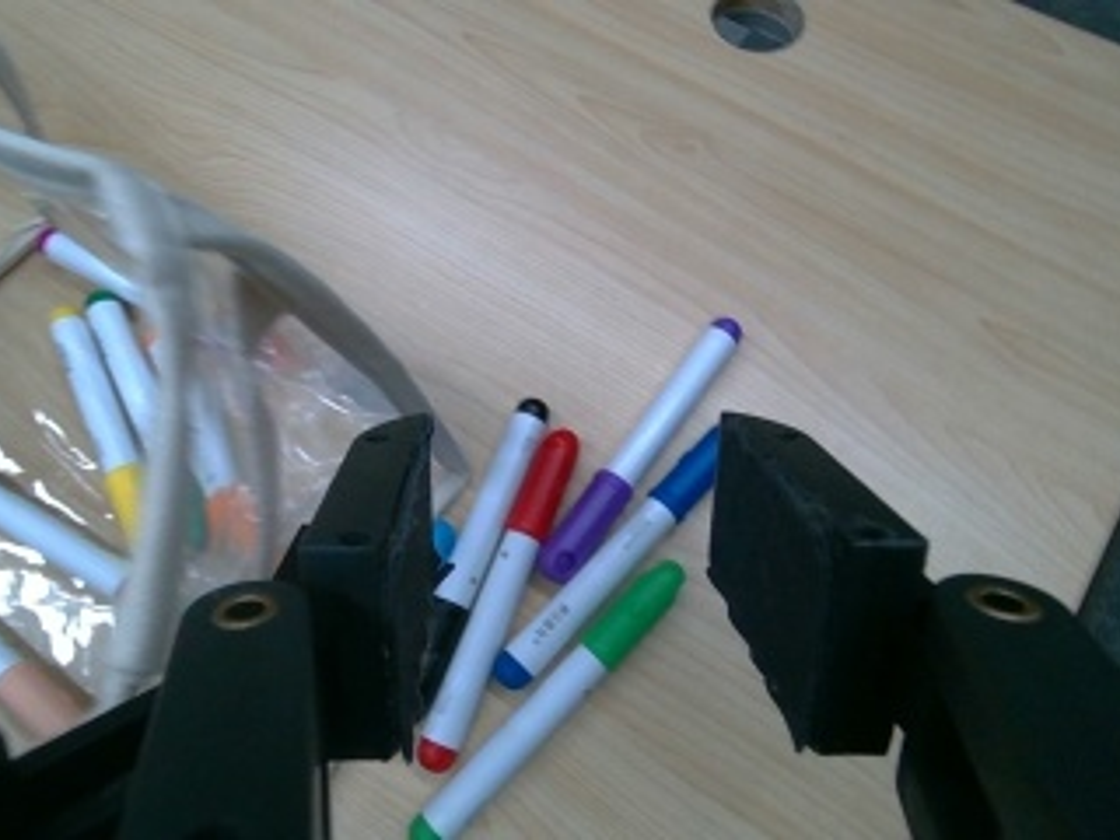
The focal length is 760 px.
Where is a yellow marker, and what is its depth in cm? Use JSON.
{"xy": [117, 446], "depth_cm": 30.6}
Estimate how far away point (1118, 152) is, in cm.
36.8
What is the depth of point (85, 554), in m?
0.29
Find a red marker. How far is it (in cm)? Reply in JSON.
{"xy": [540, 498], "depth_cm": 29.7}
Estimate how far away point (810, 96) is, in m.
0.39
